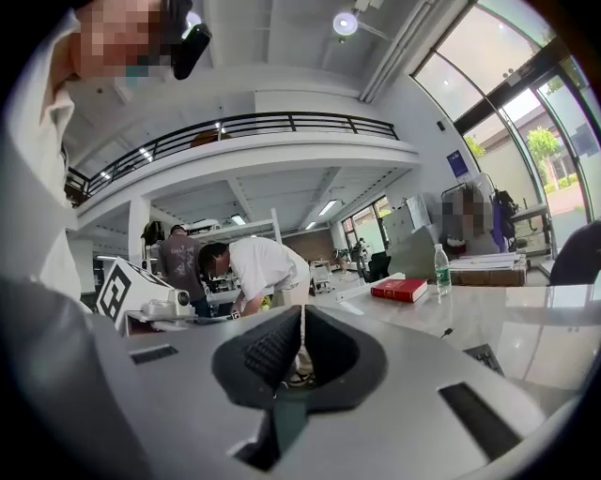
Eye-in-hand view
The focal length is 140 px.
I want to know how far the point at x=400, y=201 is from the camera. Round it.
3.22 metres.
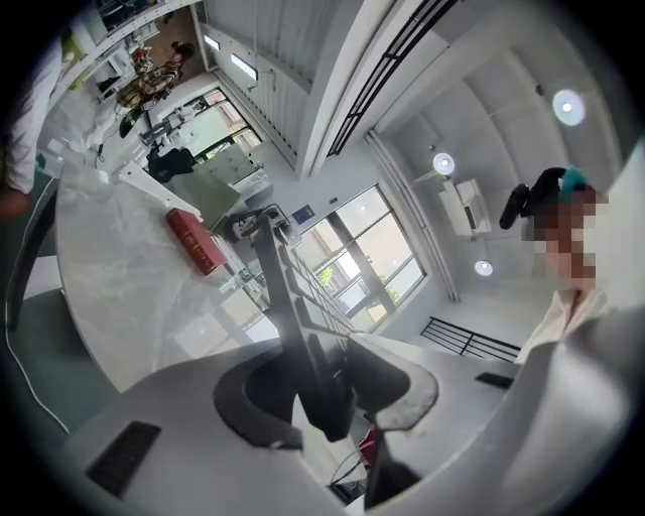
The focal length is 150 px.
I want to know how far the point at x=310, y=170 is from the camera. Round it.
2.88 metres.
